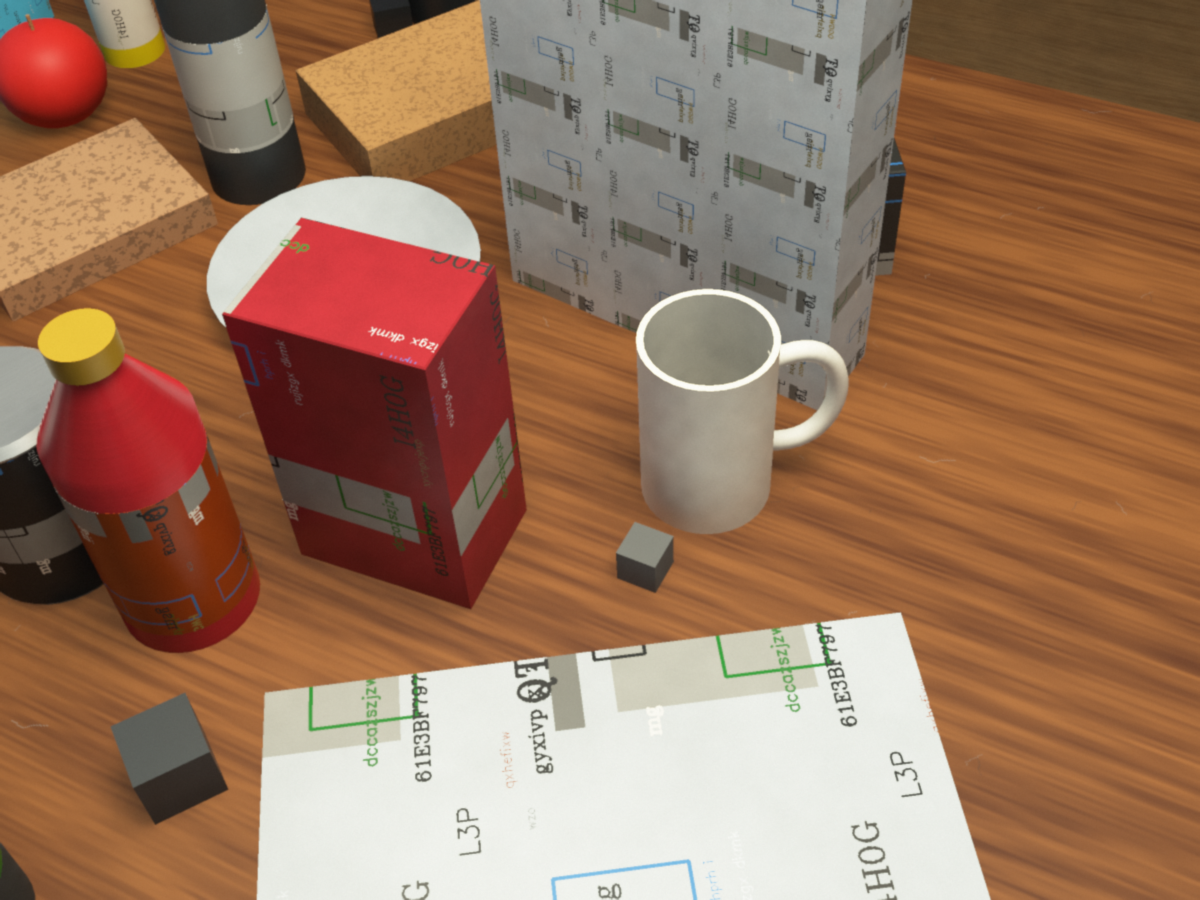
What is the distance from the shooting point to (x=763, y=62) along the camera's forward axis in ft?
2.06

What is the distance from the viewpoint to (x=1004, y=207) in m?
0.86

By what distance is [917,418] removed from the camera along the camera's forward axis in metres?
0.76

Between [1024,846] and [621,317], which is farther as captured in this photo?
[621,317]

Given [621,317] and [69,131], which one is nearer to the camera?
[621,317]

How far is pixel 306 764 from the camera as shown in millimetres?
638

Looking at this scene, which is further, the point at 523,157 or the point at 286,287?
the point at 523,157

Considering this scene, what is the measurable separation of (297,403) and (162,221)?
29.7 cm

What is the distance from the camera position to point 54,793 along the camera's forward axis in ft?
2.08

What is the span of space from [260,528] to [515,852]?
22.3 centimetres

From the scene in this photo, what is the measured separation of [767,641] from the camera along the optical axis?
66.9 centimetres

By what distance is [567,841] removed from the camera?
608mm

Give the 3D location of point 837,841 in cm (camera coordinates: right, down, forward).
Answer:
(9.9, 16.3, 60.3)

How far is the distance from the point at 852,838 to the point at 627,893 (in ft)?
0.32

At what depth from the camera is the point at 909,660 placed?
65.9cm

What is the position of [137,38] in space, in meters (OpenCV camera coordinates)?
(-0.316, -0.281, 0.986)

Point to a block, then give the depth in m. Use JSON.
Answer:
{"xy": [169, 758], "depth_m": 0.605}

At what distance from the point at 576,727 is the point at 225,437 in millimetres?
261
